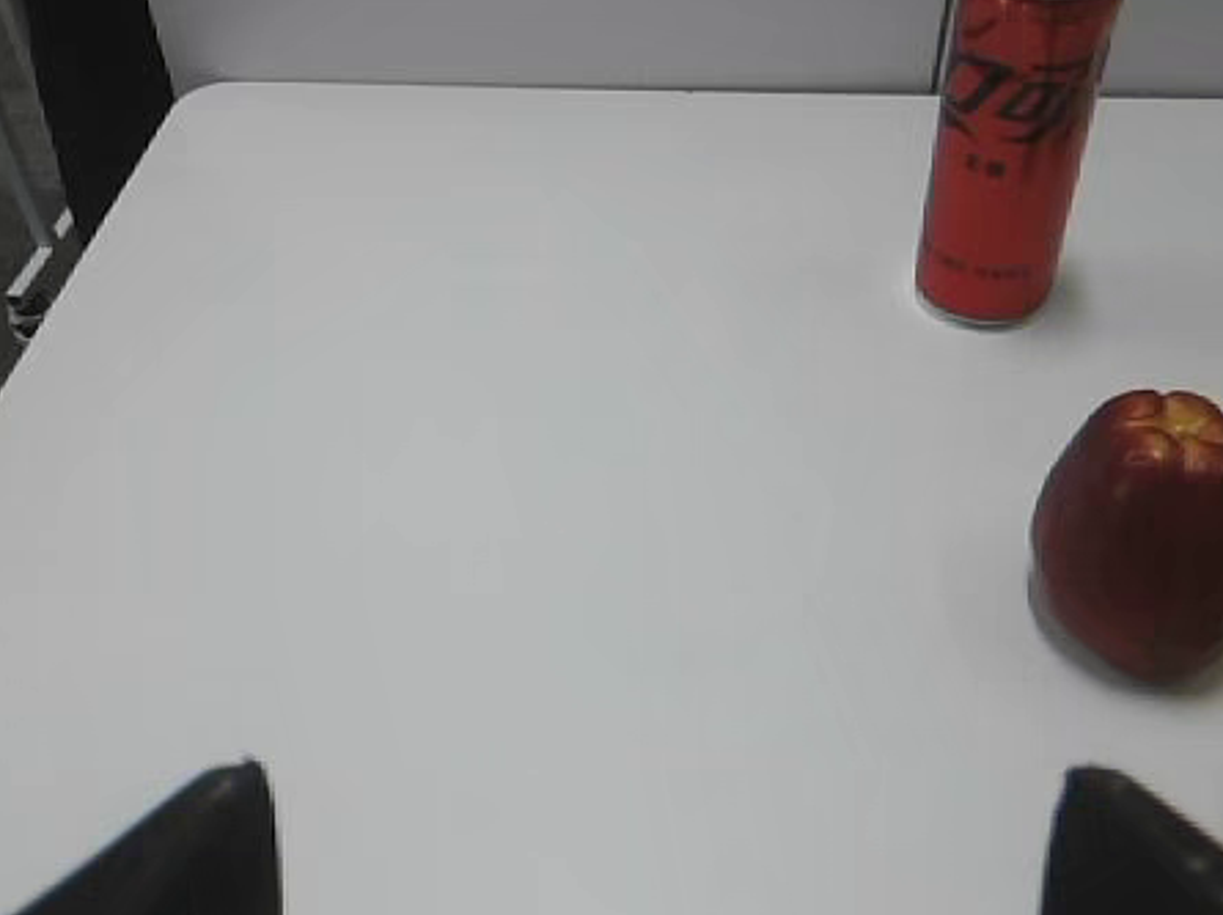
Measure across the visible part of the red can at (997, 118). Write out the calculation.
True size: about 5.3 cm
Endpoints: (941, 105), (1083, 139)
Size in the image = sqrt((1083 - 941)^2 + (139 - 105)^2) = 146 px
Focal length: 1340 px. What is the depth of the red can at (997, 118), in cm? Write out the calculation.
Distance = focal length * true size / size in the image = 1340 * 5.3 / 146 = 48.6 cm
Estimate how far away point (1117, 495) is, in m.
0.406
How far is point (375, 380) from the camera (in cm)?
54.6
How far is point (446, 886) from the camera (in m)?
0.389
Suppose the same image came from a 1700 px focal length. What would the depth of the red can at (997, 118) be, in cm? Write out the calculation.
Distance = focal length * true size / size in the image = 1700 * 5.3 / 146 = 61.7 cm
